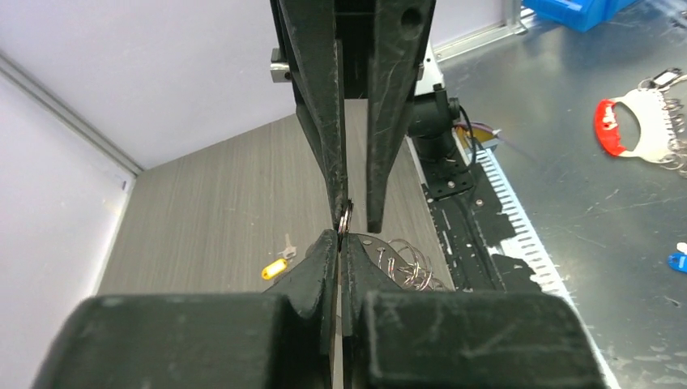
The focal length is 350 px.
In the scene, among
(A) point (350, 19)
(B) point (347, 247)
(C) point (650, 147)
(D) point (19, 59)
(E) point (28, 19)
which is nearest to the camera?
(B) point (347, 247)

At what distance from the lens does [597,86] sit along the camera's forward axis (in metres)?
0.588

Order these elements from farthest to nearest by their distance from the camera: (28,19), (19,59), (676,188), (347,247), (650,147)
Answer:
(19,59), (28,19), (650,147), (676,188), (347,247)

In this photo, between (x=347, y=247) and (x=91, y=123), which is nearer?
(x=347, y=247)

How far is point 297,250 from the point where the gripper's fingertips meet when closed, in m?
0.480

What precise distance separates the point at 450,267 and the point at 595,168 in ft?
0.849

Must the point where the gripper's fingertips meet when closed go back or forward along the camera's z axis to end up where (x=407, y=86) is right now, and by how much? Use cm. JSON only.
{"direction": "back", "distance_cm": 2.0}

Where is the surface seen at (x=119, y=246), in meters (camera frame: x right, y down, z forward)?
(-0.514, 0.115, 0.797)

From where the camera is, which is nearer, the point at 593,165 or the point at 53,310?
the point at 593,165

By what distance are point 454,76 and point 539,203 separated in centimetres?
34.5

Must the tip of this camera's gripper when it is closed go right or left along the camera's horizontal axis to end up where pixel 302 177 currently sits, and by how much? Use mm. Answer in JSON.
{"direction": "left", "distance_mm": 80}

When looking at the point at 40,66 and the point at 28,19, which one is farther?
the point at 40,66

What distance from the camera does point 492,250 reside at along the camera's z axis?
0.492 meters

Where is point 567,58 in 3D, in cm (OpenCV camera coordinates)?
(41.9, -25.8, 64.8)

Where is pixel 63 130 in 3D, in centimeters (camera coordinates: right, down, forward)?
(-65.1, -15.5, 80.5)

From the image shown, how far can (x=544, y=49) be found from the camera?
0.682 metres

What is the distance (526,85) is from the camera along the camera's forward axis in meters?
0.645

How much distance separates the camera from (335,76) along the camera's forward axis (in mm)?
129

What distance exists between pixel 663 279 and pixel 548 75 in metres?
0.399

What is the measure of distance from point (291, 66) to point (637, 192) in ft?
1.715

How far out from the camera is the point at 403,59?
0.127 metres

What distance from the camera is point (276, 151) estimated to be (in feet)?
2.605

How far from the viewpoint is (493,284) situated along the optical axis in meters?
0.466

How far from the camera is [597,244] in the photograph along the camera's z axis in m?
0.448

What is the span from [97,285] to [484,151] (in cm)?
82.9

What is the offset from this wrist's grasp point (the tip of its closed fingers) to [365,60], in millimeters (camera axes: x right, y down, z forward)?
(13, -82, 15)

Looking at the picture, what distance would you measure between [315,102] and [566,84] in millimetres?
651
